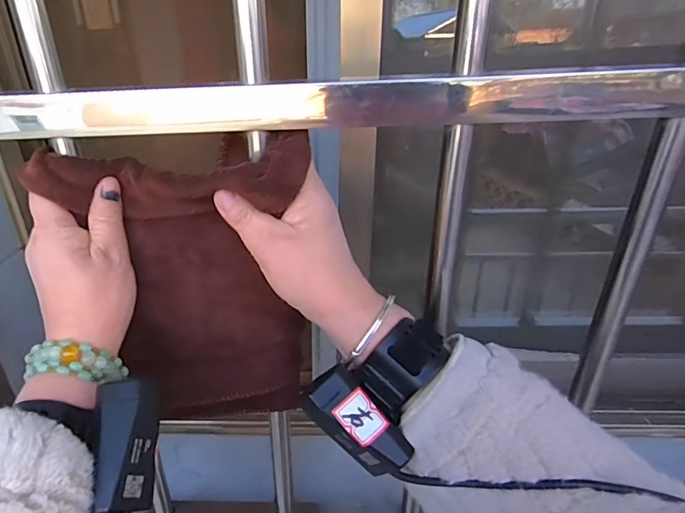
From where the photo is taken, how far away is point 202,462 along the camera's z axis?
523 mm

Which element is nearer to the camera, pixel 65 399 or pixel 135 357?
pixel 65 399

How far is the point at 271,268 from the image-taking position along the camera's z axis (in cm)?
27.5

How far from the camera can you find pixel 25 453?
0.655 ft

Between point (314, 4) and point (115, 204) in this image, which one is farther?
point (314, 4)

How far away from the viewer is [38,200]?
0.878 ft

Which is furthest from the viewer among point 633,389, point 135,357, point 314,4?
point 633,389

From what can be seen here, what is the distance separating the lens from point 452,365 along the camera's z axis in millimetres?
275

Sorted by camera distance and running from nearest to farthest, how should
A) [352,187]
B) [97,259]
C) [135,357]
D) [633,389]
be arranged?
[97,259]
[135,357]
[352,187]
[633,389]

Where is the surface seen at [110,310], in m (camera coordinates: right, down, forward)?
(-0.149, 0.035, 0.272)

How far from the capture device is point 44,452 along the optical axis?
0.672 feet

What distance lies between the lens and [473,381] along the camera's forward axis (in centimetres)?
27.0

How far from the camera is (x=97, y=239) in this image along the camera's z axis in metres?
0.277

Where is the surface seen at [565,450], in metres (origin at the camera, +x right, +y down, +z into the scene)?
(0.123, 0.109, 0.264)

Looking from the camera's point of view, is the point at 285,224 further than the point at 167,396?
No

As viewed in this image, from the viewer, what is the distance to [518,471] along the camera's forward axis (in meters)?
0.256

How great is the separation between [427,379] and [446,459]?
0.150 feet

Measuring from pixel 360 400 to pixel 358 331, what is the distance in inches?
1.65

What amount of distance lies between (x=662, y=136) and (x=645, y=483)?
0.202 m

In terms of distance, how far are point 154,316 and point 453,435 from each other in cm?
21.5

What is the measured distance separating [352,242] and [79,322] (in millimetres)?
301

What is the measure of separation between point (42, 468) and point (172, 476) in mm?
342

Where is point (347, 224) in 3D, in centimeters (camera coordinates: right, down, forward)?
(0.3, -3.4, 49.8)
